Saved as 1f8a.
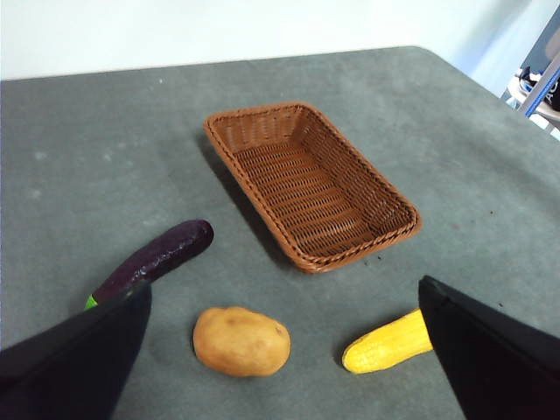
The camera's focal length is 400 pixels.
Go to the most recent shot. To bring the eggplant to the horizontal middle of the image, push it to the right.
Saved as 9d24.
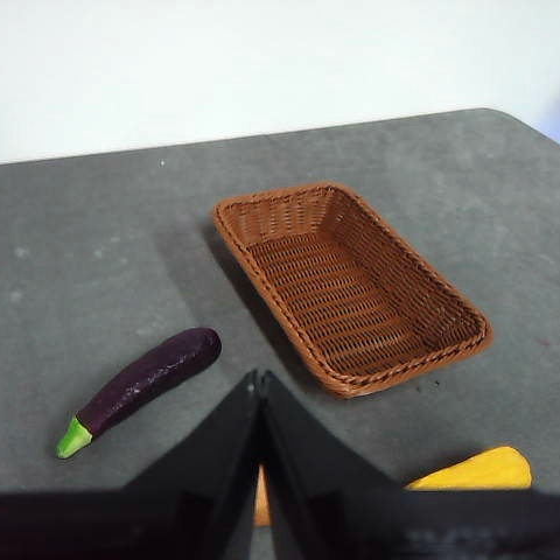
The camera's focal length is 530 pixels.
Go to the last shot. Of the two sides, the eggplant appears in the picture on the left.
